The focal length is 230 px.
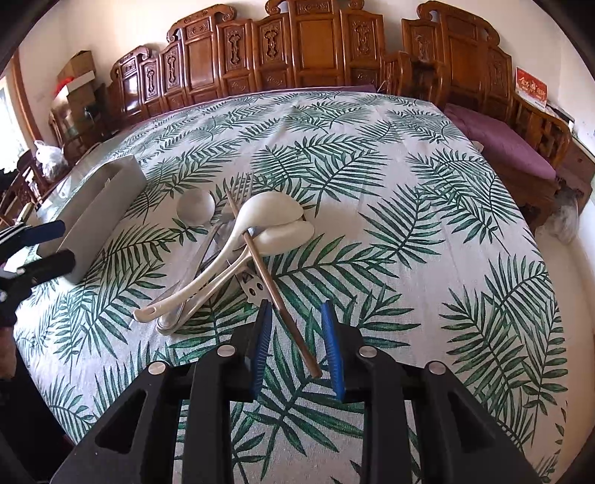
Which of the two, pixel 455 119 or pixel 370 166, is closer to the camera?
pixel 370 166

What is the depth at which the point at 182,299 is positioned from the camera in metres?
0.150

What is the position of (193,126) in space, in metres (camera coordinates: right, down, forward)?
(-0.243, -0.272, 0.453)

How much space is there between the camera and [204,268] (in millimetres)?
182

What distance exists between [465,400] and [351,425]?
0.082 meters

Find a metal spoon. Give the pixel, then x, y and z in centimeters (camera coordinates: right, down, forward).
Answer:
(195, 206), at (-10.7, -3.8, 22.5)

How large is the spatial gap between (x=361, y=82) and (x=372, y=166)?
40.74 inches

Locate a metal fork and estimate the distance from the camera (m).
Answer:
[242, 186], 0.255 m

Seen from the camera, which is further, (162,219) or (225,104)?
(225,104)

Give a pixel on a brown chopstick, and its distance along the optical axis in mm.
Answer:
(276, 294), 147 mm

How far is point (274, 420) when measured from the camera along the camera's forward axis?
0.105 metres

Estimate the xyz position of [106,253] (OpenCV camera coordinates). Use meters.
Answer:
(-0.238, 0.011, 0.214)

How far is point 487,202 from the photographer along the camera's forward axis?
0.675 feet

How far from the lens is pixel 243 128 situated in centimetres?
38.6

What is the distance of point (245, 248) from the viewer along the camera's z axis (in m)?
0.174

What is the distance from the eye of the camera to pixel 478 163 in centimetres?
26.2

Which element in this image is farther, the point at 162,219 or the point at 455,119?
the point at 455,119

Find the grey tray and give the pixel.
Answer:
(100,201)

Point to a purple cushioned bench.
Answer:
(500, 144)

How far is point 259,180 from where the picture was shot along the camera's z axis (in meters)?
0.258

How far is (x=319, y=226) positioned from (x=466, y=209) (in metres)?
0.164

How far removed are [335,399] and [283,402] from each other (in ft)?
0.102
